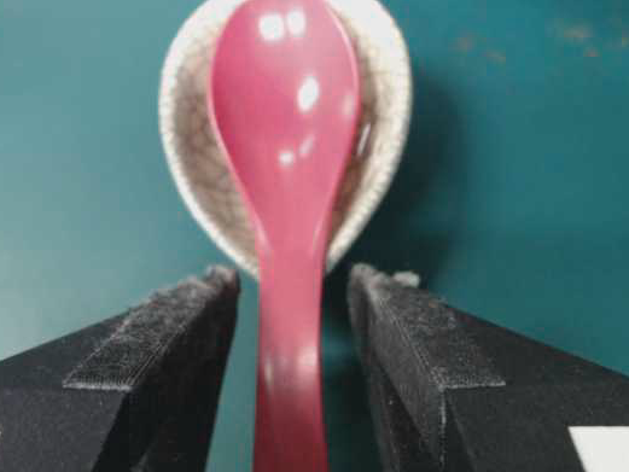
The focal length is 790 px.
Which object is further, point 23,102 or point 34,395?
point 23,102

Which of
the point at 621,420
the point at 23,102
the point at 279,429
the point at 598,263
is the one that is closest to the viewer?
the point at 621,420

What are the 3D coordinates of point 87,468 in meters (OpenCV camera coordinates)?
(-0.025, 0.026, 0.085)

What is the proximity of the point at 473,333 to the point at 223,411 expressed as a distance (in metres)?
0.084

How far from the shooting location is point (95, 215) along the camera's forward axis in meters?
0.215

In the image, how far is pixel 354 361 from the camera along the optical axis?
189 mm

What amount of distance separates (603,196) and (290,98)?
3.32 inches

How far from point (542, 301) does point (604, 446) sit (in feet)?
0.345

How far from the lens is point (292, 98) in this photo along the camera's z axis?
198mm

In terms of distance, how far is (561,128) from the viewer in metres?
0.214

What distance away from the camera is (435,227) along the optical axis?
8.02 inches

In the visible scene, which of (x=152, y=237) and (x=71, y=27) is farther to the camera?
(x=71, y=27)

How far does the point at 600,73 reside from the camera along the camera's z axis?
0.221m

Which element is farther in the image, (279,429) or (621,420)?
(279,429)

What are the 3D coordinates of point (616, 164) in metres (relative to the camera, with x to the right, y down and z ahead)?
(0.079, -0.019, 0.207)

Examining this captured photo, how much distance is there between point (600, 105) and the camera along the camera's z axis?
0.216m

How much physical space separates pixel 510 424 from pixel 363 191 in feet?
0.322

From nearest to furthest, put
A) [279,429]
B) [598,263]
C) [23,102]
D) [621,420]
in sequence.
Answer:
[621,420], [279,429], [598,263], [23,102]

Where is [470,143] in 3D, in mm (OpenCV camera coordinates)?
(42, -25, 214)

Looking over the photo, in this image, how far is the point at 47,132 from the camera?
230 millimetres

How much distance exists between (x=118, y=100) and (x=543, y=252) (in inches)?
5.05

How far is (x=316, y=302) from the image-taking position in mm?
173

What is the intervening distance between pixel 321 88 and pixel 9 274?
0.097 metres
